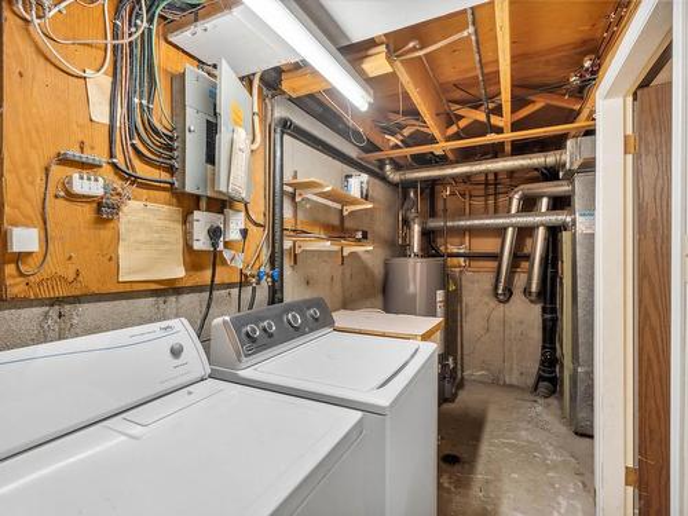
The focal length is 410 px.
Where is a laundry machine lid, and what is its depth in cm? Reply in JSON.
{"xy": [344, 361], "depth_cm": 135.4}
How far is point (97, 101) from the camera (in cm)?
120.4
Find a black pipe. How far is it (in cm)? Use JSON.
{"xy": [549, 322], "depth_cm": 315.8}
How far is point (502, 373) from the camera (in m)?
3.429
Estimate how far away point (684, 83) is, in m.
0.972
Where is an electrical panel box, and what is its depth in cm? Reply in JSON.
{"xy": [212, 134], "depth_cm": 148.0}
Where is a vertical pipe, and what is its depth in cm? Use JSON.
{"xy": [278, 215], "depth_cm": 183.9}
